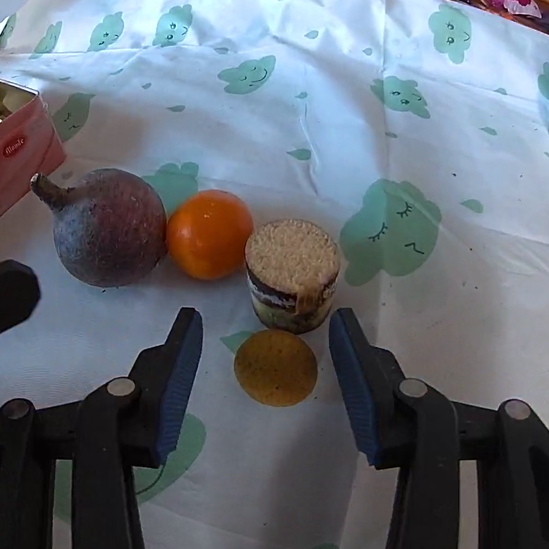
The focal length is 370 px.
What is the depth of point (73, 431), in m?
0.06
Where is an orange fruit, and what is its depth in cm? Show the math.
Position in the image: (207, 234)
Edge pixels: (195, 278), (220, 190)
Apparent size = √((220 − 195)² + (278 − 190)²) = 91 px
Actual size ≈ 3.5 cm
Depth = focal length × actual size ÷ apparent size = 370 × 3.5 ÷ 91 = 14.2 cm
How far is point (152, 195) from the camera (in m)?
0.14
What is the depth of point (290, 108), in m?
0.24
